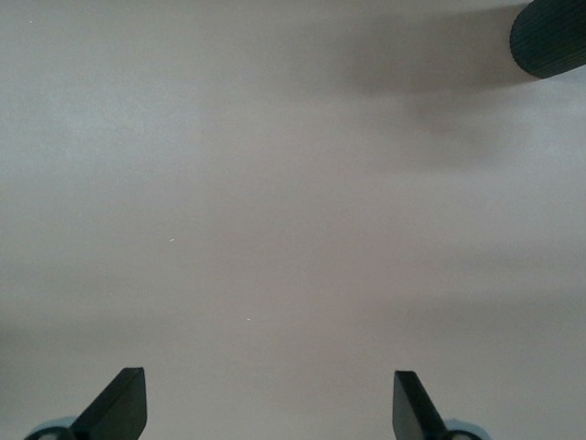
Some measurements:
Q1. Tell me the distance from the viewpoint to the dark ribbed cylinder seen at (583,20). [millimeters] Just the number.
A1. 388

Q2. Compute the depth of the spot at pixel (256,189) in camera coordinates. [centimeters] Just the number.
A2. 56.7

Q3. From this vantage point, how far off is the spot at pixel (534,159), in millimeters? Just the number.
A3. 546

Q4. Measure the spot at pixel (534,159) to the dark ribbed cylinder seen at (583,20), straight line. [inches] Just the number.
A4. 7.7

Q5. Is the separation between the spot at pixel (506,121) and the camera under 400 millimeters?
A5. No

